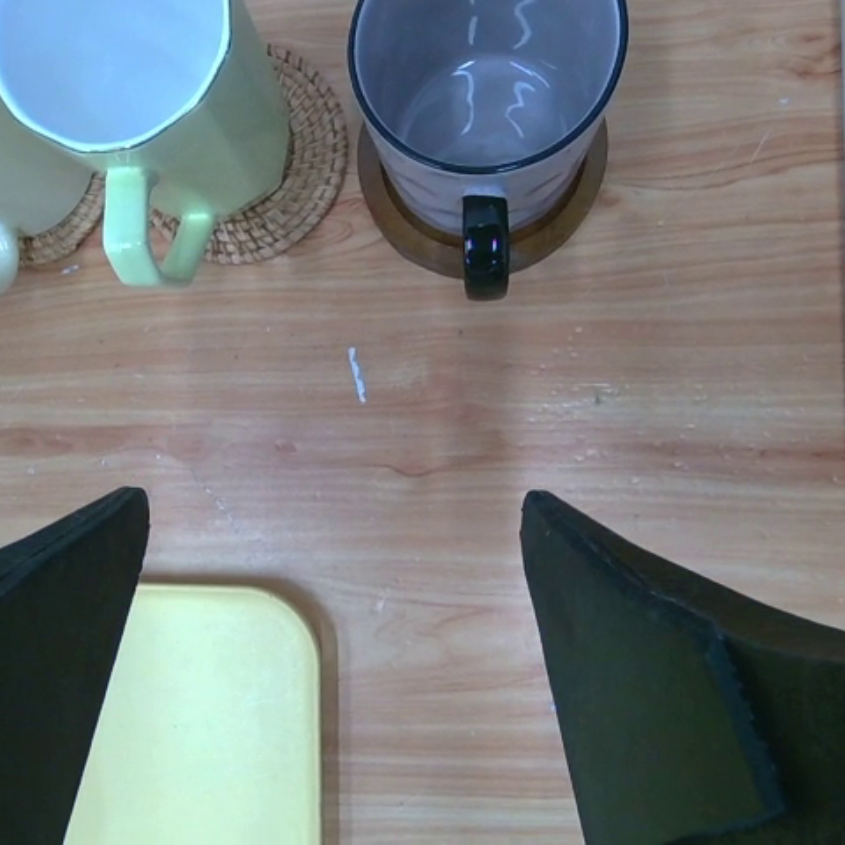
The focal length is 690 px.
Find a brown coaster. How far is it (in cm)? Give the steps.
Position in the image: (273, 224)
Endpoints: (261, 260), (318, 73)
Apparent size = sqrt((318 - 261)^2 + (260 - 73)^2) = 195 px
True size ≈ 9.3 cm
Distance from the camera = focal length * true size / apparent size = 690 * 9.3 / 195 = 32.9 cm
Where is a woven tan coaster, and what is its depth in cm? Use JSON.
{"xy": [58, 242], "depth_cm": 33.6}
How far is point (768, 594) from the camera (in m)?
0.28
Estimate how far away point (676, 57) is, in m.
0.30
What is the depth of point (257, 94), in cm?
23.8
